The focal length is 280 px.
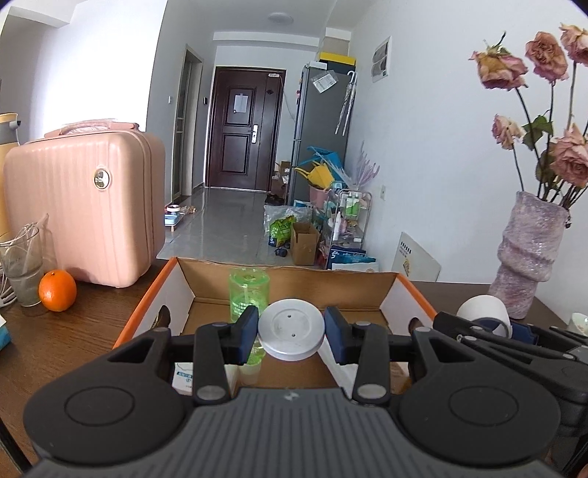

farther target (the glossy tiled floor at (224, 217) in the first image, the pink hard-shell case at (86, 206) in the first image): the glossy tiled floor
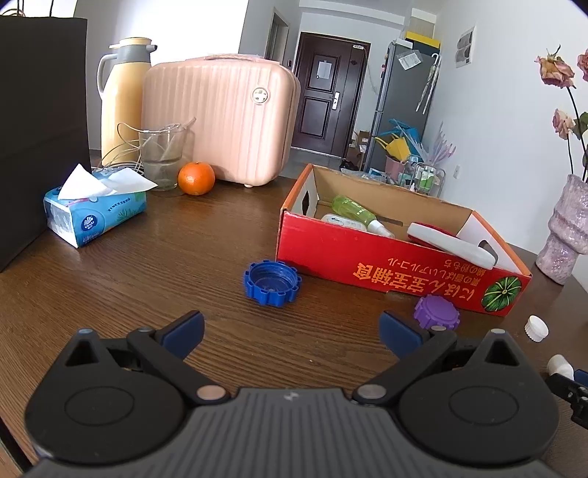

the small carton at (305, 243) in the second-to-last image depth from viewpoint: 7.1 feet
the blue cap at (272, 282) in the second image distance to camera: 0.9 feet
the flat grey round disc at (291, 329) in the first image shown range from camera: 0.4 feet
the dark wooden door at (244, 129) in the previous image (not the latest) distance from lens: 13.7 feet
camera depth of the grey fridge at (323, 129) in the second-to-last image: 8.8 feet
